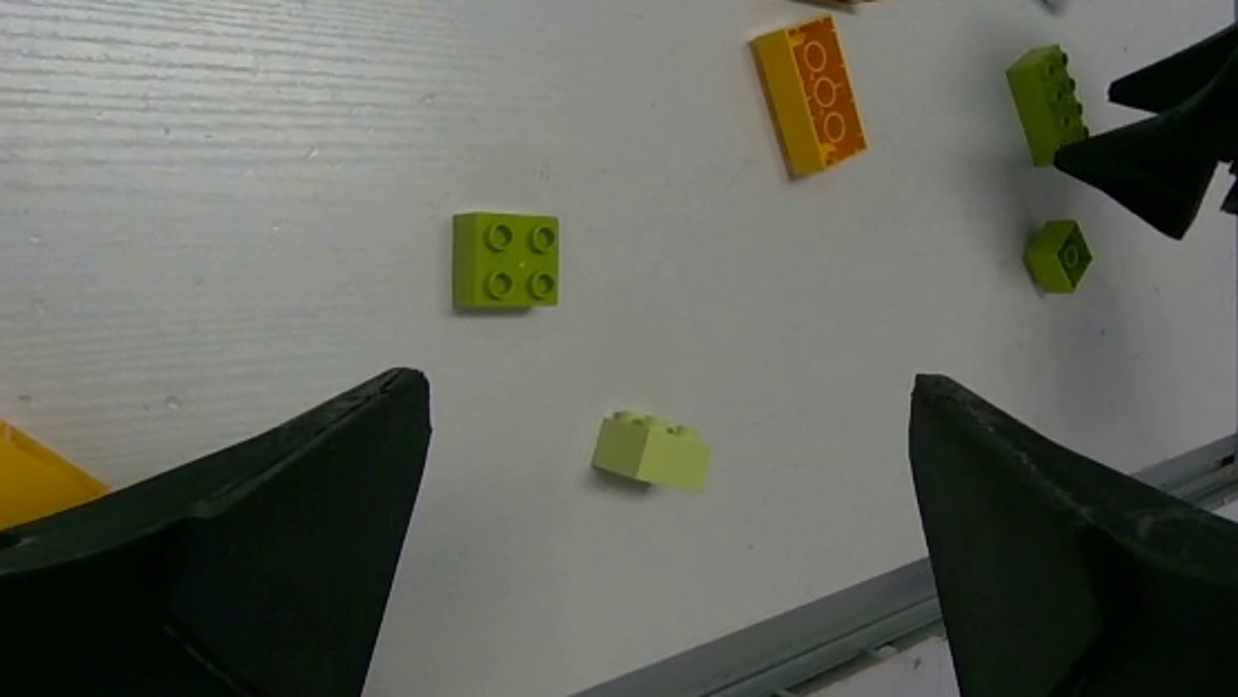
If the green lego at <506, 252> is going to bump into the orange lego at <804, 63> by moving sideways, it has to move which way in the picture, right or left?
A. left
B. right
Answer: B. right
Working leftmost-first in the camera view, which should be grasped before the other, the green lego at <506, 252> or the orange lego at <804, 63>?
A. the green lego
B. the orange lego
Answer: A. the green lego
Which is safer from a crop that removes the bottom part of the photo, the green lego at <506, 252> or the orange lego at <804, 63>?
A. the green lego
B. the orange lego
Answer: B. the orange lego
